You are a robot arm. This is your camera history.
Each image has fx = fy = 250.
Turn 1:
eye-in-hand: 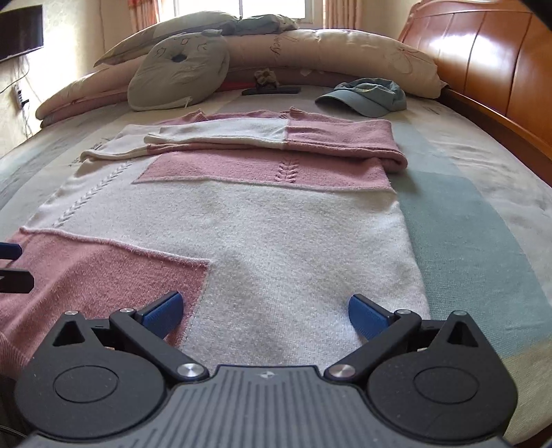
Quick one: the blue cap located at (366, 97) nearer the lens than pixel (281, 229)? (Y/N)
N

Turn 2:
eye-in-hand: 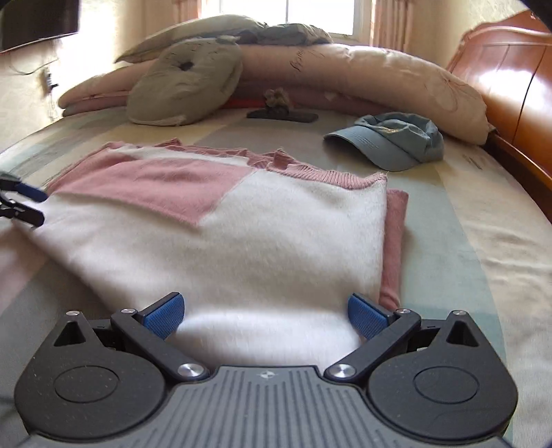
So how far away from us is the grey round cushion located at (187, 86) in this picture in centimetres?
50

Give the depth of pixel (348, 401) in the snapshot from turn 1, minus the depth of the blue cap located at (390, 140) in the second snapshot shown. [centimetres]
-33

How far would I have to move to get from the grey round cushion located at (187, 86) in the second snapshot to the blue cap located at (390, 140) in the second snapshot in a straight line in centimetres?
45

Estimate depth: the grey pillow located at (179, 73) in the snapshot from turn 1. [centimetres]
57

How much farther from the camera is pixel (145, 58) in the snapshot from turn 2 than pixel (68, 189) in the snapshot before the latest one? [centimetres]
46

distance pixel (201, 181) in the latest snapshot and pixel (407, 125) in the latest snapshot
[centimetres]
39

